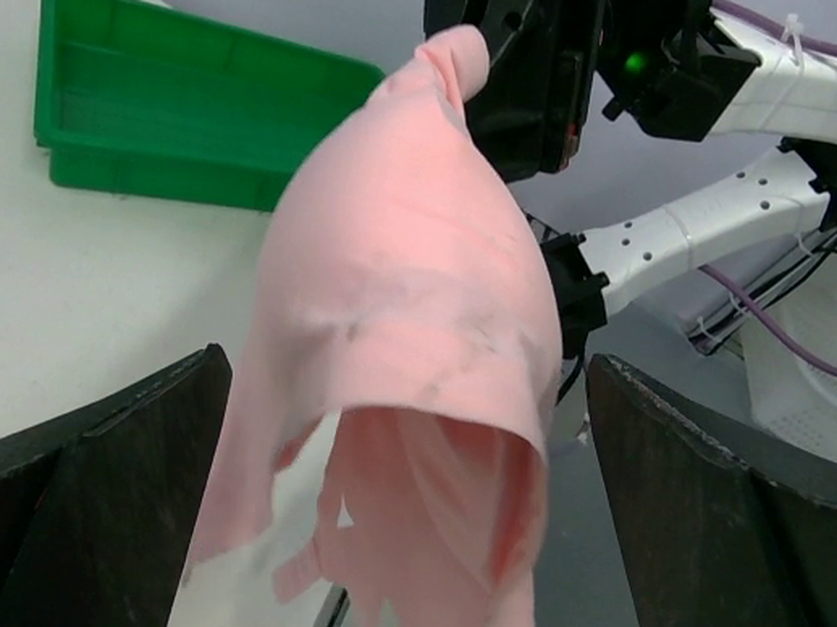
[request] Robot, how far are your fingertips from the fabric seen at (406, 317) (mm)?
[reply] roughly 27mm
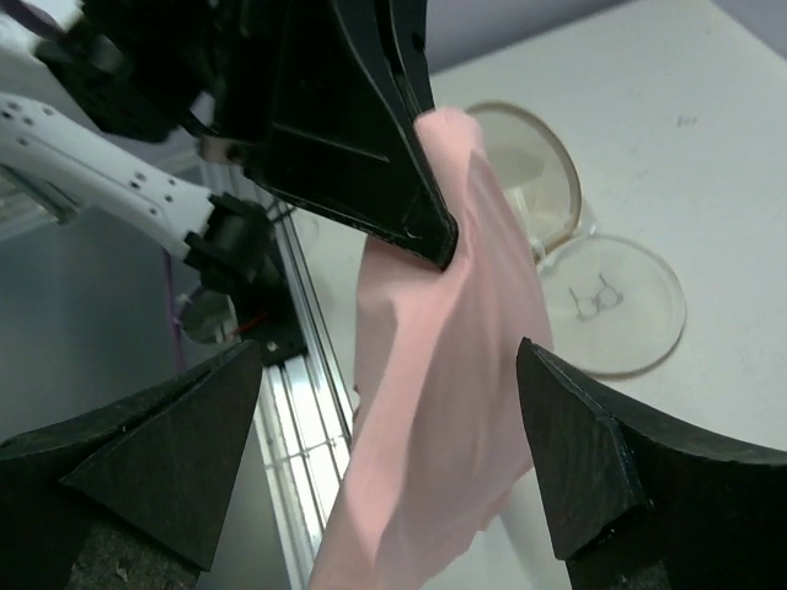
[request] Robot, how far are your fingertips from the fabric seen at (440, 454) (mm)?
[reply] roughly 36mm
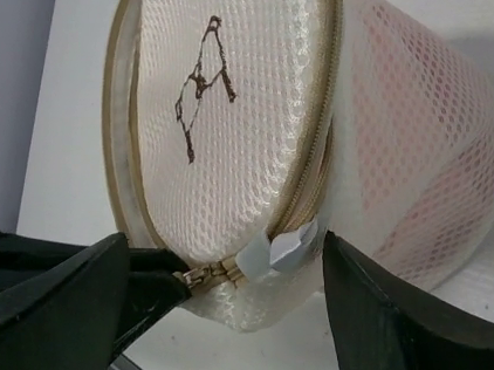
[request] Robot, how far are your fingertips from the laundry bag seen at (283, 110) (mm)?
[reply] roughly 48mm
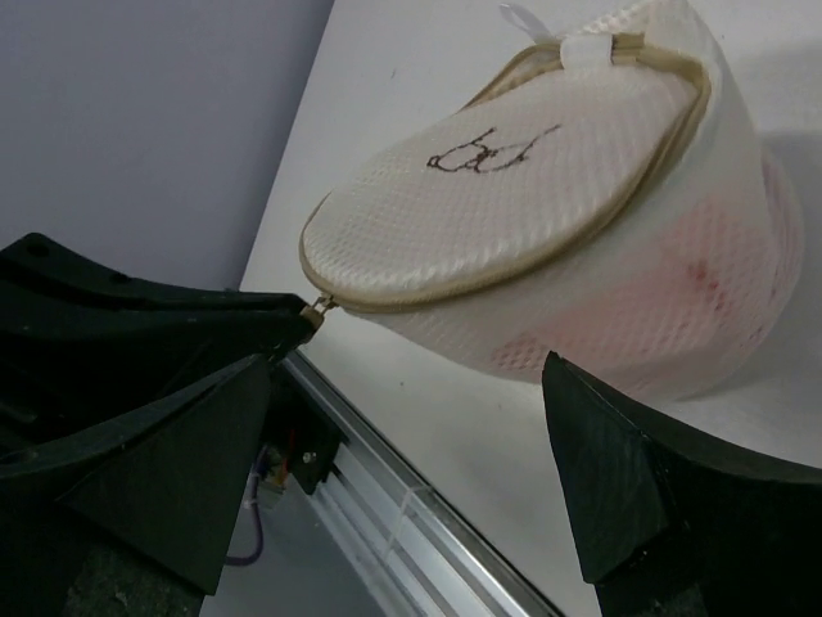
[request] Robot, how far are your fingertips from the laundry bag seen at (600, 215) (mm)?
[reply] roughly 71mm
